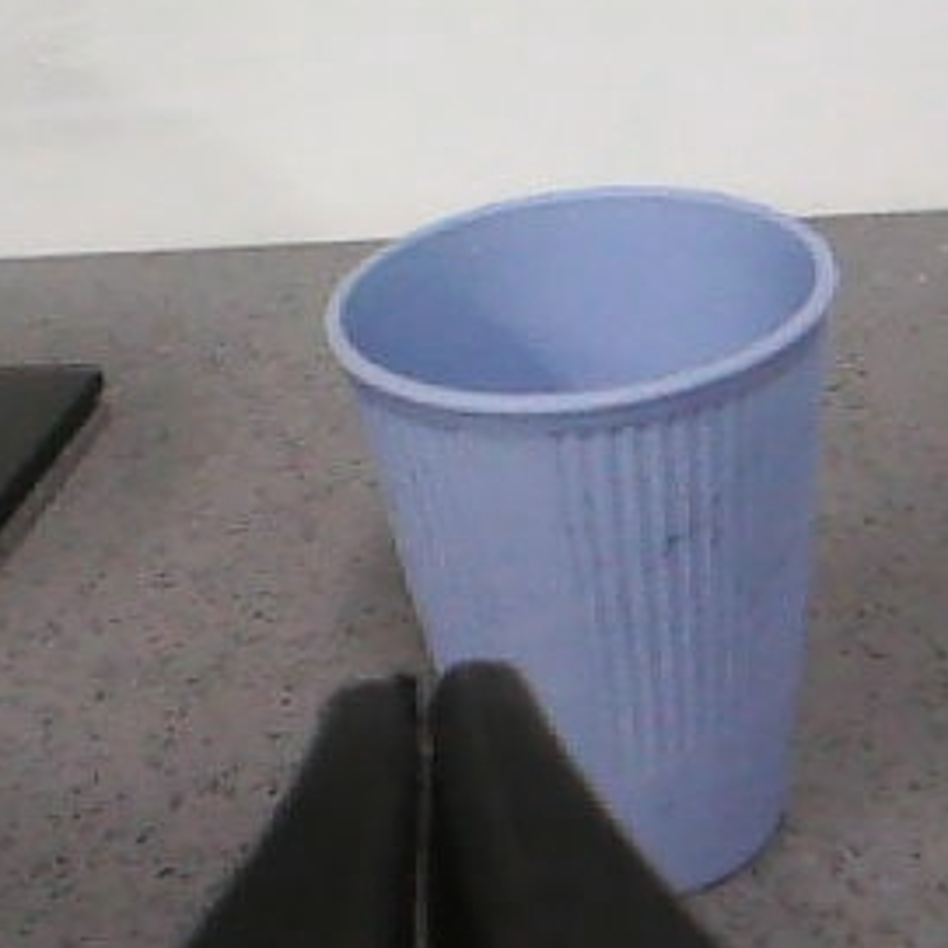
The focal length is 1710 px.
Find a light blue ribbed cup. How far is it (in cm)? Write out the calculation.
Position in the image: (669, 474)
Edge pixels: (391, 513), (809, 549)
Size in pixels = √((809 - 391)² + (549 - 513)²) = 420 px
Actual size ≈ 6.6 cm
Distance from the camera = focal length × actual size / size in pixels = 1710 × 6.6 / 420 = 26.9 cm
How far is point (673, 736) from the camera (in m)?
0.27
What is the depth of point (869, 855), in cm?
29.9
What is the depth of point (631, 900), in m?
0.08
